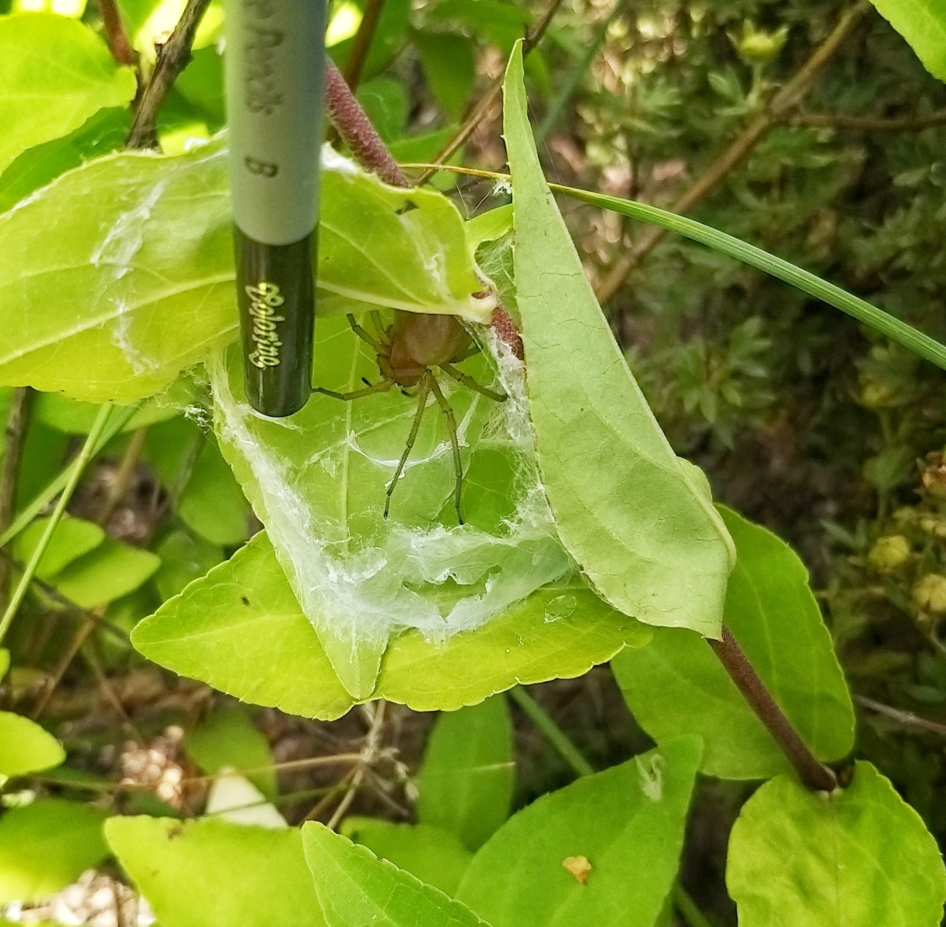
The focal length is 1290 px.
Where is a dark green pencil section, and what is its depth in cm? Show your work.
Position in the image: (275, 323)
Edges: (271, 245), (279, 417)
Size in pixels = √((279 − 271)² + (417 − 245)²) = 172 px
Physical size ≈ 1.3 cm
Depth = focal length × physical size ÷ size in pixels = 1290 × 1.3 ÷ 172 = 9.8 cm
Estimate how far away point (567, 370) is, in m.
0.100
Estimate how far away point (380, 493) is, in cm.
12.7
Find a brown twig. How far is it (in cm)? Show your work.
Position in the image: (772, 713)
Edges: (712, 639), (827, 791)
Size in pixels = √((827 − 712)² + (791 − 639)²) = 191 px
Physical size ≈ 2.0 cm
Depth = focal length × physical size ÷ size in pixels = 1290 × 2.0 ÷ 191 = 13.5 cm
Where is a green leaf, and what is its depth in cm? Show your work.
Position in the image: (603, 425)
Edges: (509, 65), (675, 623)
Size in pixels = √((675 − 509)² + (623 − 65)²) = 582 px
Physical size ≈ 4.7 cm
Depth = focal length × physical size ÷ size in pixels = 1290 × 4.7 ÷ 582 = 10.4 cm
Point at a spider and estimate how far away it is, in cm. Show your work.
Position in the image: (416, 371)
Edges: (407, 312), (458, 522)
Size in pixels = √((458 − 407)² + (522 − 312)²) = 216 px
Physical size ≈ 2.1 cm
Depth = focal length × physical size ÷ size in pixels = 1290 × 2.1 ÷ 216 = 12.5 cm
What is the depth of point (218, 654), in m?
0.124
